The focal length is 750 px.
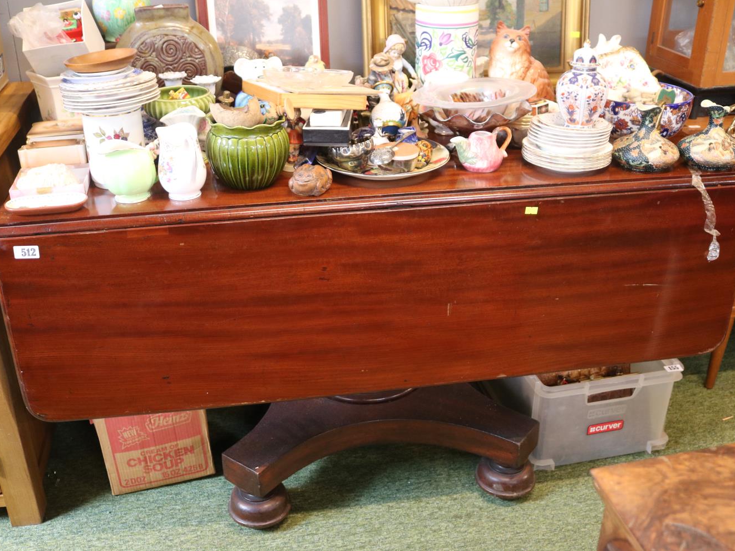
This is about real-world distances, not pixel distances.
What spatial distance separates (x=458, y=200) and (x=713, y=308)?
2.18ft

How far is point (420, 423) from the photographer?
1.87 meters

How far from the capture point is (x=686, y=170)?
1562mm

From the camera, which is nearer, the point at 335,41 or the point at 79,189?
the point at 79,189

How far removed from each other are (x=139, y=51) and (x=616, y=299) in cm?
120

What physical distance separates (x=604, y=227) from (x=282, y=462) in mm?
906

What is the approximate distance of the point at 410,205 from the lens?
1445 millimetres

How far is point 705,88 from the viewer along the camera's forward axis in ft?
6.22

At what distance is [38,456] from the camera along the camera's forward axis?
182 cm

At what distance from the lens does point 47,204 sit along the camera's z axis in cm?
138

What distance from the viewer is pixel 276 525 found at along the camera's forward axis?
1.78m

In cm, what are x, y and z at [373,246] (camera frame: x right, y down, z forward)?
(1, -6, 146)

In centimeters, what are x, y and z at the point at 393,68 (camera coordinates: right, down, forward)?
(6, -48, 174)

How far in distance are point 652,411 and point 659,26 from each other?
1.04m

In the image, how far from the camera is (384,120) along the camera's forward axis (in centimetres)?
161

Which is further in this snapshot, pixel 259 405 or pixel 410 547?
pixel 259 405

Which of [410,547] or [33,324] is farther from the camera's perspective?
[410,547]

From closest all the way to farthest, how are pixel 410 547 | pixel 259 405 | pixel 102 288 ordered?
pixel 102 288
pixel 410 547
pixel 259 405

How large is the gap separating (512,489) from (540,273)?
599mm

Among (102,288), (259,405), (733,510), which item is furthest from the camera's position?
(259,405)

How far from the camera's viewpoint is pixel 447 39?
67.1 inches

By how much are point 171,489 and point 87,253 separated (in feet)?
2.52

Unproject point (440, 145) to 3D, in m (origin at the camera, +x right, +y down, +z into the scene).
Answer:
(0.16, -0.29, 1.65)
